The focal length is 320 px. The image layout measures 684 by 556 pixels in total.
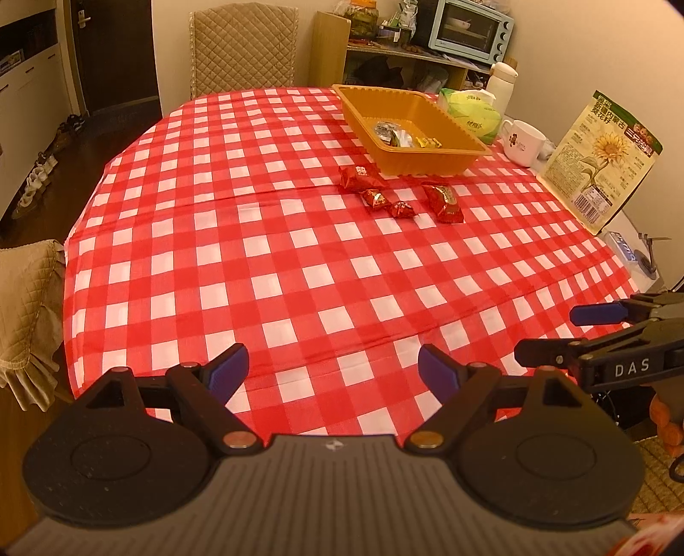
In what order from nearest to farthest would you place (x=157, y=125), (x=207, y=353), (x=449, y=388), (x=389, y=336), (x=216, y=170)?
(x=449, y=388) → (x=207, y=353) → (x=389, y=336) → (x=216, y=170) → (x=157, y=125)

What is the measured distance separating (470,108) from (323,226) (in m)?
0.44

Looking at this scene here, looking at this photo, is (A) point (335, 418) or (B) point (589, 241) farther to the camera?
(B) point (589, 241)

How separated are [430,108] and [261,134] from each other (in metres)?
0.33

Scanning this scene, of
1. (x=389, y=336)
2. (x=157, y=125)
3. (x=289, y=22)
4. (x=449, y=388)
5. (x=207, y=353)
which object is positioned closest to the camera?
(x=449, y=388)

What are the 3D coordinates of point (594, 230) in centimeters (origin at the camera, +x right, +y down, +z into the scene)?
(47.7, -7.7, 43.5)

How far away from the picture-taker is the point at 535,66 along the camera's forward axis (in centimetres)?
98.1

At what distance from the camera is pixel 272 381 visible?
236 mm

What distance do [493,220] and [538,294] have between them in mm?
133

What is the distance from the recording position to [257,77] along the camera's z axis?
3.413 feet

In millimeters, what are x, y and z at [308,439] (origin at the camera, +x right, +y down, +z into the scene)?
(-5, 35, 61)

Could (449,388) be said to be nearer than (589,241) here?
Yes

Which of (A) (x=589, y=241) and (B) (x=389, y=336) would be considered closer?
(B) (x=389, y=336)

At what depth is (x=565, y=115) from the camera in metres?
0.94

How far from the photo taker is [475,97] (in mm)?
549

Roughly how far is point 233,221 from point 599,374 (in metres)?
0.37

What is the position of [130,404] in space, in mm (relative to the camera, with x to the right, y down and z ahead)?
(-53, 34, 66)

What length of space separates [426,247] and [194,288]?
256mm

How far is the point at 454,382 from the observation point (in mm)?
99

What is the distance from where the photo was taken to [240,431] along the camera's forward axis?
0.06 metres

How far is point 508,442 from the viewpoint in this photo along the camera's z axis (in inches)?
2.10

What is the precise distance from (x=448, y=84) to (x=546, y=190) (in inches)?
38.05

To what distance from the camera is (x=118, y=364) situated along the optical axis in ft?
0.74
